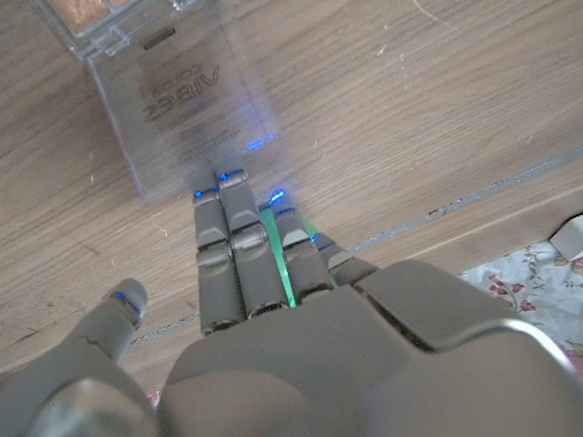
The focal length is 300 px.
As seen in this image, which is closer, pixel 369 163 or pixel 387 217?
pixel 369 163

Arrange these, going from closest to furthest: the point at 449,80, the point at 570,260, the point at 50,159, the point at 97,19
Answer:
the point at 97,19 → the point at 50,159 → the point at 449,80 → the point at 570,260

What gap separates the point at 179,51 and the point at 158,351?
0.428 metres

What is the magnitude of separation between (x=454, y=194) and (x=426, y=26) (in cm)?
20.7

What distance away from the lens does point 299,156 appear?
0.233 m

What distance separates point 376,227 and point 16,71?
1.070 feet

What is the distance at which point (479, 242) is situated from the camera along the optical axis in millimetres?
494

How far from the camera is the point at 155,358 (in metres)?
0.459

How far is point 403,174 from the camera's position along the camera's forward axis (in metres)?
0.293

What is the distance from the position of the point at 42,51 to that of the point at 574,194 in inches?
23.54

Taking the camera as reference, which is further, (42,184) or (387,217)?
(387,217)

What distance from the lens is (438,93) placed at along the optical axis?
23.2cm

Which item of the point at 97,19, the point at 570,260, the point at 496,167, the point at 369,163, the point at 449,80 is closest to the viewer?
the point at 97,19

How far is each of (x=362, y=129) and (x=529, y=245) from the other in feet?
1.679

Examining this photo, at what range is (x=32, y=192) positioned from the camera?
177mm

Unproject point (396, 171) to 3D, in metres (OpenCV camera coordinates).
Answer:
(0.092, -0.038, 0.287)

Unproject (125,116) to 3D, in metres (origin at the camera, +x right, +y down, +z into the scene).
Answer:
(-0.094, -0.053, 0.164)

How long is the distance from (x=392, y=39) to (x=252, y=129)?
95mm

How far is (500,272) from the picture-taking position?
22.88 inches

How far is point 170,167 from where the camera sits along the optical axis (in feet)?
0.652

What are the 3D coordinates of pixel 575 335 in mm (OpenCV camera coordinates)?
(416, 161, 491)

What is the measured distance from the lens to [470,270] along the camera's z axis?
23.31 inches
